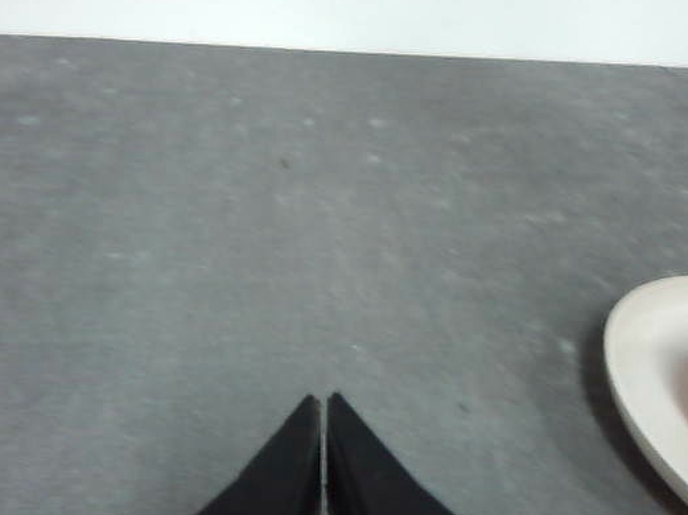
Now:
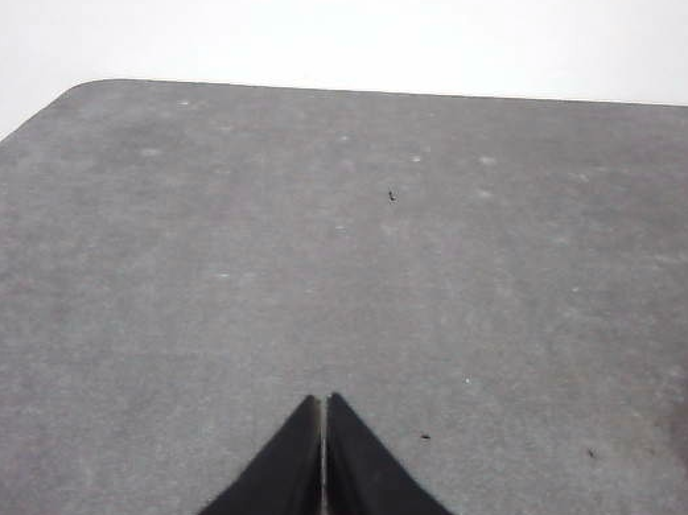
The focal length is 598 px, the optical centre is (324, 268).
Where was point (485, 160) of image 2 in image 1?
[374, 122]
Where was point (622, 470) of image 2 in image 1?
[487, 419]
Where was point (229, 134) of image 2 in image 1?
[114, 97]
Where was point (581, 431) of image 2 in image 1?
[454, 386]
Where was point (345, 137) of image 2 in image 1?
[237, 100]
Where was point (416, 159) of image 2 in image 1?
[309, 122]
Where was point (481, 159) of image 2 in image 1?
[371, 121]
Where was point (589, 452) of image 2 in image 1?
[461, 406]
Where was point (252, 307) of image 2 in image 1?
[148, 287]
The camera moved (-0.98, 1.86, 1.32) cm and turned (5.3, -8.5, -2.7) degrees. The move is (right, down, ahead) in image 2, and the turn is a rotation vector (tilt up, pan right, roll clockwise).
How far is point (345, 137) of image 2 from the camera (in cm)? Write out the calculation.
Match in image 1: (237, 100)
Lens distortion: small
Corrected for the turn = (237, 100) rotated by (-5.3, 8.5, 2.7) degrees = (334, 158)
Shift in y = 158 - 137 = 21 px
Pixels from centre = 158 - 268 = -110 px
Depth = (focal length · move down - pixels from centre · move ahead) / shift = (598 · 1.86 - (-110) · 1.32) / 21 = (1112.28 - (-145.2)) / 21 = 1257.48 / 21 = 59.9 cm
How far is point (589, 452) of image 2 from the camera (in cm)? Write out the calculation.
Match in image 1: (461, 406)
Lens distortion: small
Corrected for the turn = (461, 406) rotated by (-5.3, 8.5, 2.7) degrees = (555, 483)
Shift in x = 555 - 589 = -34 px
Pixels from centre = 555 - 324 = 231 px
Depth = (focal length · move right - pixels from centre · move ahead) / shift = (598 · (-0.98) - 231 · 1.32) / (-34) = (-586.04 - 304.92) / (-34) = -890.96 / (-34) = 26.2 cm
